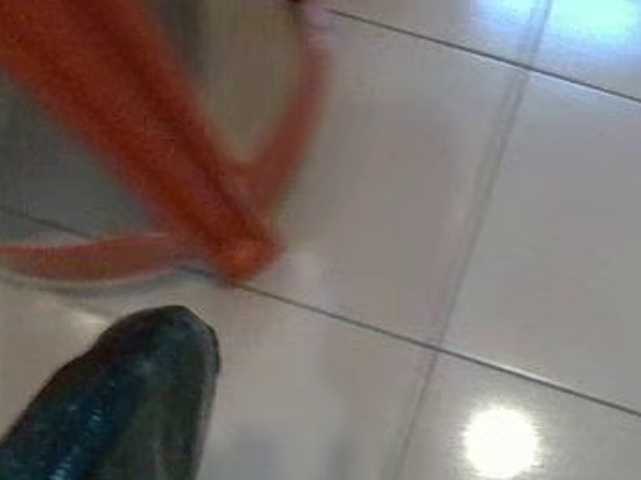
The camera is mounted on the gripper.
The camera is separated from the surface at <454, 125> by 0.763 m.
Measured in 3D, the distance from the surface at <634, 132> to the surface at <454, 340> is 0.283 m.
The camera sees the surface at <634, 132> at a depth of 0.747 m.
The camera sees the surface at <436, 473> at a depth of 0.653 m.
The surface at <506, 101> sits 0.768 m from the camera.
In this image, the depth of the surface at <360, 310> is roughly 0.705 m.
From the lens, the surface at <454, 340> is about 0.690 m away.
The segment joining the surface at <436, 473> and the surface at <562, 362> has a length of 0.155 m.
